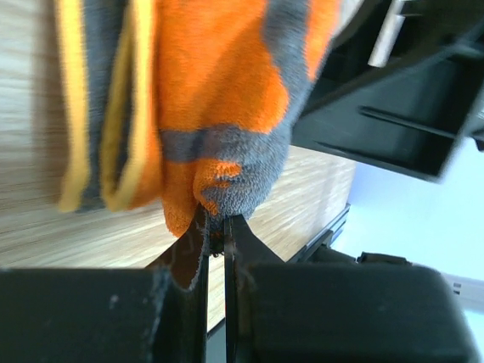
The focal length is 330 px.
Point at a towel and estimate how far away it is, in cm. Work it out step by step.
Position in the image: (191, 60)
Edges: (65, 99), (306, 99)
Size in the image = 306 - 65 = 241 px
Real size ≈ 8.4 cm
Depth = focal length × real size / size in the image = 330 × 8.4 / 241 = 11.5 cm
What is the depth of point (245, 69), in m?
0.119
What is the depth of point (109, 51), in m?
0.112
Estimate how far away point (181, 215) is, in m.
0.144
